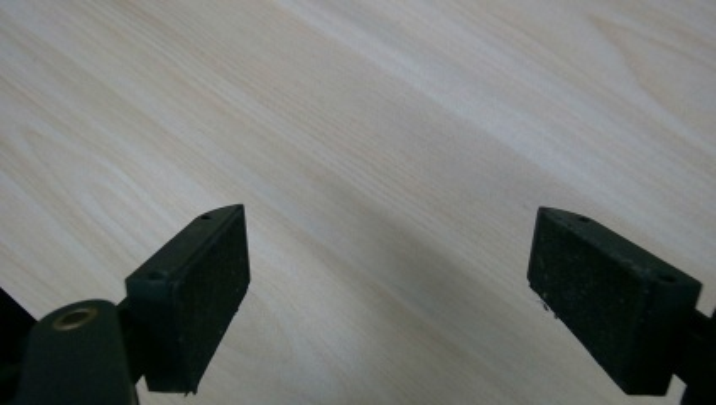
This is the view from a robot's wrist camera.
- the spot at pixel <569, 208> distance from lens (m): 0.15
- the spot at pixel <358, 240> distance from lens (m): 0.16
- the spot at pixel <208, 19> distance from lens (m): 0.18
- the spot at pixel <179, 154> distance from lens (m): 0.18
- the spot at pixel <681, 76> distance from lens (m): 0.16
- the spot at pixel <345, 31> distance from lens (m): 0.17
